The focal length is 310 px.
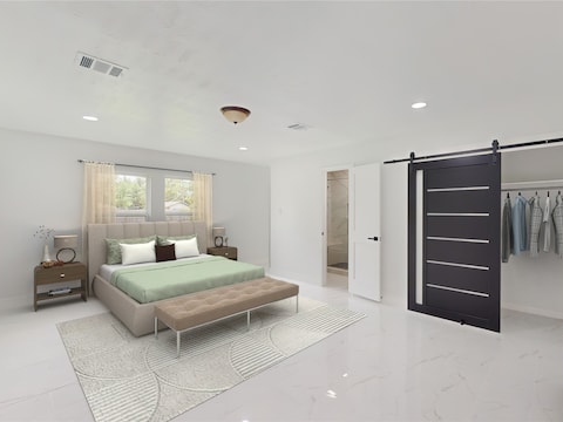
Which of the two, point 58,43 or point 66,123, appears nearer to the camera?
point 58,43

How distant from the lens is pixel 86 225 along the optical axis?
16.3 feet

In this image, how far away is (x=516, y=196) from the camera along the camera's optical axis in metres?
3.78

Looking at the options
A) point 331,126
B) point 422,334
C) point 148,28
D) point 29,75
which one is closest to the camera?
point 148,28

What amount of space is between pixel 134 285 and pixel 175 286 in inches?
18.1

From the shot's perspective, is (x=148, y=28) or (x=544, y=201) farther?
(x=544, y=201)

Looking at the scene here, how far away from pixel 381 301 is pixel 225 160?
13.6 feet

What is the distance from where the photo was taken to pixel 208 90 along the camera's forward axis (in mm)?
2814

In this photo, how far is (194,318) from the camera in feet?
9.77

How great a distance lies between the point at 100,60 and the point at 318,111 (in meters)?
1.96

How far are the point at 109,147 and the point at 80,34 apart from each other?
11.7 feet

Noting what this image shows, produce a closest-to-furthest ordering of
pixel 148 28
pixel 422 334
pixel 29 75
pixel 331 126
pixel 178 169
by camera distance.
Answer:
pixel 148 28 → pixel 29 75 → pixel 422 334 → pixel 331 126 → pixel 178 169

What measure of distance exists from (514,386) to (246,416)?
2005 mm

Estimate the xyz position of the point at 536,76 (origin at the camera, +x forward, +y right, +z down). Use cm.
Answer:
(231, 207, -109)

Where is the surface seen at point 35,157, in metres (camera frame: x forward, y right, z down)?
(4.65, -3.42, -0.75)

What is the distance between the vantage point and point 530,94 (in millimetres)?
2672

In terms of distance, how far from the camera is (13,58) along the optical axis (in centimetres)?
234

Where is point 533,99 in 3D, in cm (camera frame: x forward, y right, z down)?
(283, 251, -111)

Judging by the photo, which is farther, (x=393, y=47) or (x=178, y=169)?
(x=178, y=169)

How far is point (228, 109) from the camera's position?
3104 mm

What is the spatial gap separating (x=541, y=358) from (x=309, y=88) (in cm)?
321

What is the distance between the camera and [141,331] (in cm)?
331

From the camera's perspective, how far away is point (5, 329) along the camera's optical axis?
367 cm
